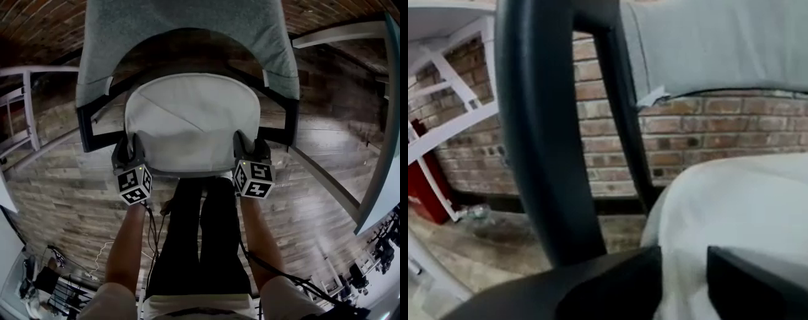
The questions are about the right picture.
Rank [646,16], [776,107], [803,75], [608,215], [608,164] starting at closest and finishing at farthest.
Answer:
1. [646,16]
2. [803,75]
3. [776,107]
4. [608,164]
5. [608,215]

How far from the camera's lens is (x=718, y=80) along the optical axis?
0.814 feet

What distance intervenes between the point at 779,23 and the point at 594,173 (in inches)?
27.02

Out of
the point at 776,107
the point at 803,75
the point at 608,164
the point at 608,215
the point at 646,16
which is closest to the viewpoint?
the point at 646,16

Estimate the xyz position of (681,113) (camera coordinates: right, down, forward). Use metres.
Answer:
(0.207, -0.141, 0.508)

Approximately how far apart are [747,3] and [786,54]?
0.391 feet

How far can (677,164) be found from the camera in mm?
599

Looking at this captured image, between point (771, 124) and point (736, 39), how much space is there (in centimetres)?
38.6

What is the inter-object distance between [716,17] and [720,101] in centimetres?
29.7

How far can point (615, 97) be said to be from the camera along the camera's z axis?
0.546ft

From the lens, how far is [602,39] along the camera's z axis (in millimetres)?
131

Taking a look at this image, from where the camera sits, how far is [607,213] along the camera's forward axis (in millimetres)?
789

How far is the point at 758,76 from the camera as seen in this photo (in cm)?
23.5

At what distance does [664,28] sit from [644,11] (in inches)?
1.55

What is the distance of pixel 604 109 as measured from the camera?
1.874 ft

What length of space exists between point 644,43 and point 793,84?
0.302 meters

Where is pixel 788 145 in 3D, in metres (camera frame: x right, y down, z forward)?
(0.611, -0.055, 0.431)

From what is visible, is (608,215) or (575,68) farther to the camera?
(608,215)

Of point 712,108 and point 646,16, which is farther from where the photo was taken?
point 712,108

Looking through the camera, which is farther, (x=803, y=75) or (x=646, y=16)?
(x=803, y=75)

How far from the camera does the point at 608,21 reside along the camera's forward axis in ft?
0.388

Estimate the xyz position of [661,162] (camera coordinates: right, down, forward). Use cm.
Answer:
(17.7, 0.8, 61.1)

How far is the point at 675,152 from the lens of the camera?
57.8 cm
